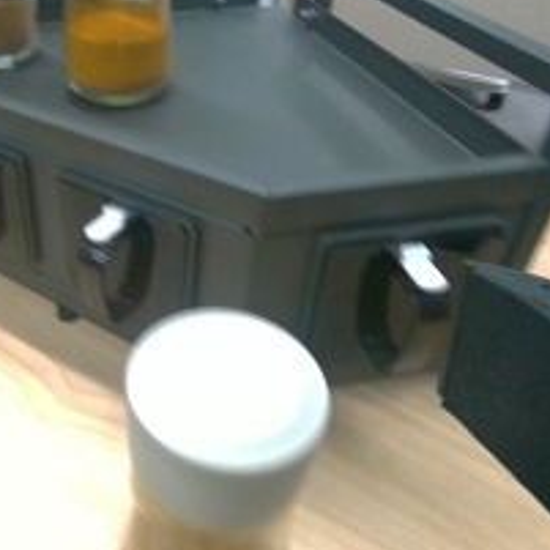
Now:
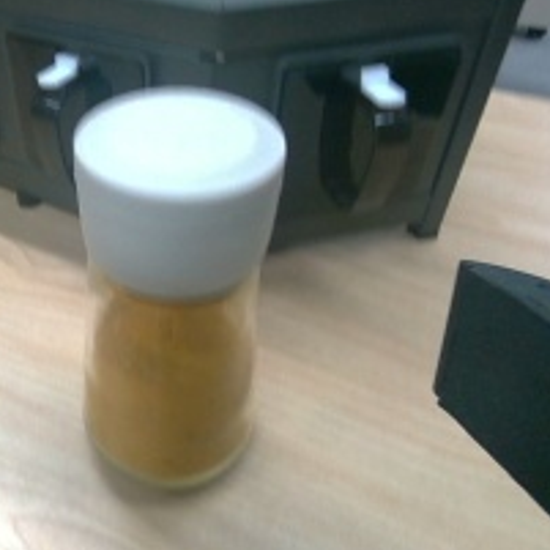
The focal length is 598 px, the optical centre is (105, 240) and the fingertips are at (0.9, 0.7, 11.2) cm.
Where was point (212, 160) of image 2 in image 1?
[254, 425]
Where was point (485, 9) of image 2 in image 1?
[528, 193]
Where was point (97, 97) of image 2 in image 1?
[140, 245]
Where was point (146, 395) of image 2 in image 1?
out of view
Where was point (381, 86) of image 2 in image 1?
[422, 271]
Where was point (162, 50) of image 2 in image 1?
[207, 217]
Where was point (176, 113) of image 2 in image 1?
[216, 339]
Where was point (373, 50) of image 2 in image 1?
[416, 229]
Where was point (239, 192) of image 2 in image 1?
[279, 466]
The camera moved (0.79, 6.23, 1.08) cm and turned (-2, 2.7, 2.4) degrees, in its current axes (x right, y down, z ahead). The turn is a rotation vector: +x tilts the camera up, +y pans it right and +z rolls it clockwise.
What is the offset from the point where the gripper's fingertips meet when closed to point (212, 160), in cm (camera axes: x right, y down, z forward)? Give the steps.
Same point in image 1: (254, 425)
Lens distortion: small
Without the rotation = (254, 425) rotated by (2, -2.7, -2.4) degrees = (230, 395)
Disparity in y = 395 - 160 = 235 px
Pixels from centre = 395 - 240 = 155 px
Depth = (focal length · move down - pixels from centre · move ahead) / disparity = (598 · 6.23 - 155 · 1.08) / 235 = (3725.54 - 167.4) / 235 = 3558.14 / 235 = 15.1 cm
Right of the camera = (x - centre x) · depth / focal length = (212 - 105) · 15.1 / 598 = 2.7 cm
Down from the camera = (y - centre y) · depth / focal length = (160 - 240) · 15.1 / 598 = -2.0 cm
Offset = (right, down, depth) - fingertips = (2.7, -2.0, 15.1) - (0.9, 0.7, 11.2) = (1.8, -2.7, 3.9) cm
Is that point where the fingertips would close? no
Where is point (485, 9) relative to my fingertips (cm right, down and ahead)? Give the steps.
Same point in image 1: (528, 193)
Lens distortion: small
Without the rotation = (528, 193) rotated by (2, -2.7, -2.4) degrees = (486, 157)
Disparity in y = 157 - 9 = 148 px
Pixels from centre = 157 - 240 = -83 px
Depth = (focal length · move down - pixels from centre · move ahead) / disparity = (598 · 6.23 - (-83) · 1.08) / 148 = (3725.54 - (-89.64)) / 148 = 3815.18 / 148 = 25.8 cm
Right of the camera ≈ 16.6 cm
Down from the camera ≈ -10.1 cm
Offset = (right, down, depth) - fingertips = (16.6, -10.1, 25.8) - (0.9, 0.7, 11.2) = (15.7, -10.8, 14.6) cm
Is that point where the fingertips would close? no
